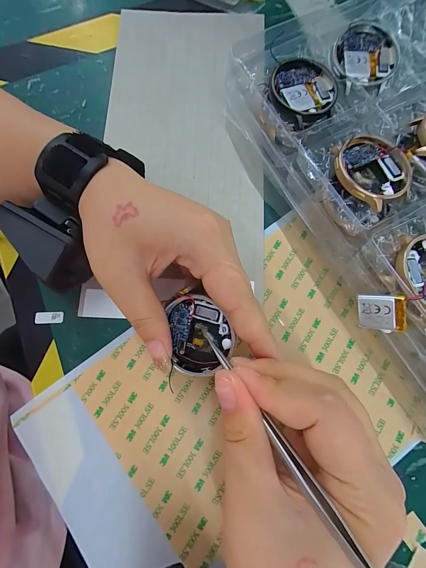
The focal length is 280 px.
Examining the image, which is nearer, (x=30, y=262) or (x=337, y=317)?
(x=30, y=262)

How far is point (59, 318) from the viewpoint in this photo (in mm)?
201

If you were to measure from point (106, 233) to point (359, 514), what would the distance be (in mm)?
156

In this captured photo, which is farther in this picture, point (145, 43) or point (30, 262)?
point (145, 43)

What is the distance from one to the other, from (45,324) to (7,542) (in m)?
0.16

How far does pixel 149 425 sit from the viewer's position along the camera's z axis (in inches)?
7.16

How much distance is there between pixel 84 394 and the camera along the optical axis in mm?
186

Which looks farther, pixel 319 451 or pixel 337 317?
pixel 337 317

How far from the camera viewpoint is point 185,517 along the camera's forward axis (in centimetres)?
17.1

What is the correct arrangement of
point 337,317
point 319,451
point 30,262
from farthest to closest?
1. point 337,317
2. point 30,262
3. point 319,451

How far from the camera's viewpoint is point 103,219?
14.3 cm

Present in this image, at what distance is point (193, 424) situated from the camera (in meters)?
0.18

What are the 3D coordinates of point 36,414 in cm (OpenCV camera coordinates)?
(-11.5, 8.5, 18.3)

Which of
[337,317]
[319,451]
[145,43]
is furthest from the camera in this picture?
[145,43]

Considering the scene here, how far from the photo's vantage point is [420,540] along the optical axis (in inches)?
6.58

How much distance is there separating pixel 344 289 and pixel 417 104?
13.5 centimetres

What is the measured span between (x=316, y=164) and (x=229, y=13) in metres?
0.19

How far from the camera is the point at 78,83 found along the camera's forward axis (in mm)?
246

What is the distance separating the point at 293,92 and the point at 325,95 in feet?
0.07

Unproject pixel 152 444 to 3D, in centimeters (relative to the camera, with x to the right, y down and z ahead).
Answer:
(-3.9, 10.2, 18.0)

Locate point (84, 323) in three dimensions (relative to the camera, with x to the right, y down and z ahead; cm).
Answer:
(-9.1, 2.8, 19.8)

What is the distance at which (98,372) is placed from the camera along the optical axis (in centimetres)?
19.0

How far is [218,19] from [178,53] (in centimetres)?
5.3
